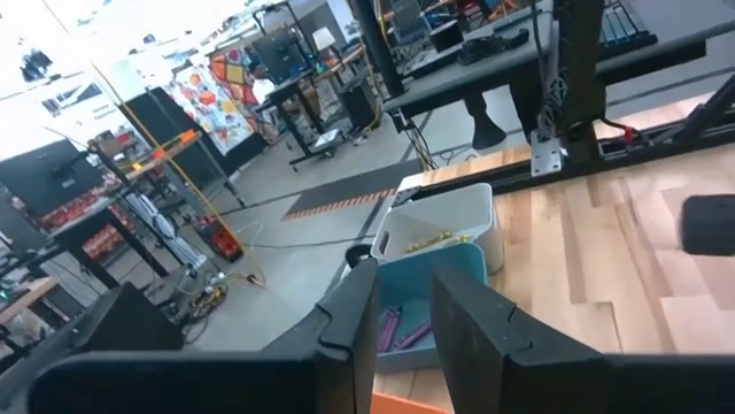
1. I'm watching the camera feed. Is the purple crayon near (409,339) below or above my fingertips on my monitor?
The purple crayon near (409,339) appears below the fingertips in the picture.
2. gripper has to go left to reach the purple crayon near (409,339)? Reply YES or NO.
NO.
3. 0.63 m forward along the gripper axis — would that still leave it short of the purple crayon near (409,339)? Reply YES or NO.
NO.
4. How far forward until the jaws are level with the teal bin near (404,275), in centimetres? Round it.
Looks like 39 cm.
